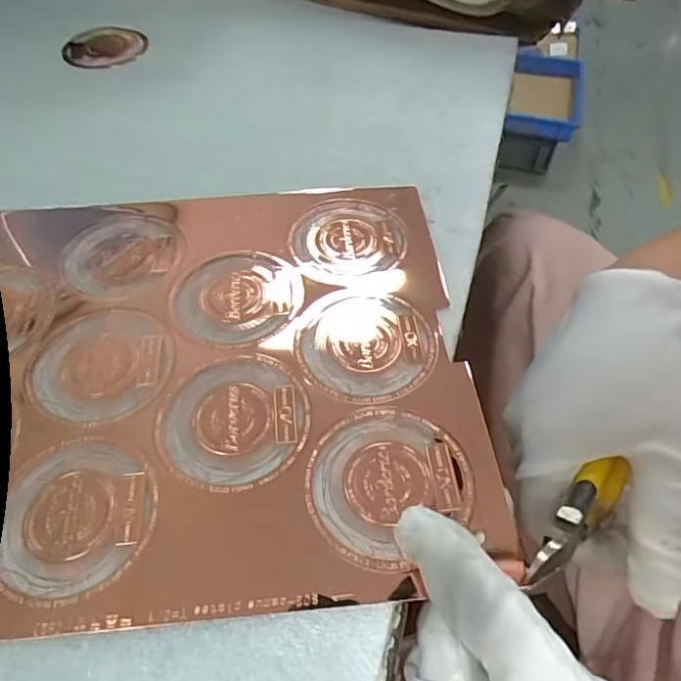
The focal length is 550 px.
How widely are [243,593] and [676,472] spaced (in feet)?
0.50

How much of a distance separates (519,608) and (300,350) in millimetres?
127

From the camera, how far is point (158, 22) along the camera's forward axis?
414 mm

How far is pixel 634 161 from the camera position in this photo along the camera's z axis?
1554 mm

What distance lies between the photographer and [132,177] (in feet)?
1.39

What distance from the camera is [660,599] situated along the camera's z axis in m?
0.18

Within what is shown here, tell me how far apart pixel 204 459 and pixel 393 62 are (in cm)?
28.6

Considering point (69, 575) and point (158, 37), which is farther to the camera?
point (158, 37)

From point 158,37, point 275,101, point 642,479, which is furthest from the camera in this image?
point 158,37

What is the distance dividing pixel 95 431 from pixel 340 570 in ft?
0.36

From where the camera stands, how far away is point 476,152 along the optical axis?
12.68 inches

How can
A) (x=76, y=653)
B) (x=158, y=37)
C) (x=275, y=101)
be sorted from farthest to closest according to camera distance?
1. (x=158, y=37)
2. (x=275, y=101)
3. (x=76, y=653)

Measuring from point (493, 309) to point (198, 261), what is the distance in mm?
285

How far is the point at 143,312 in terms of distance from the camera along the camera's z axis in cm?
25.2

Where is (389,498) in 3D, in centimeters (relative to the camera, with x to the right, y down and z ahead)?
(1.8, 5.7, 19.9)

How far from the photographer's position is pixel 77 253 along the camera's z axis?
10.62 inches

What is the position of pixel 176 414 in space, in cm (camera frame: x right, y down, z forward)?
(-6.5, 2.9, 21.9)

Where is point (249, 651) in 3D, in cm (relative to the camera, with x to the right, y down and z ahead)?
(-2.8, 9.6, 17.1)

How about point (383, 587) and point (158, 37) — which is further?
point (158, 37)

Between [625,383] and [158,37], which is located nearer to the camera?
[625,383]

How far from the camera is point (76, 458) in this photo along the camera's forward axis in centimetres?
20.7

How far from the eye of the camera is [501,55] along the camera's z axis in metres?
0.37
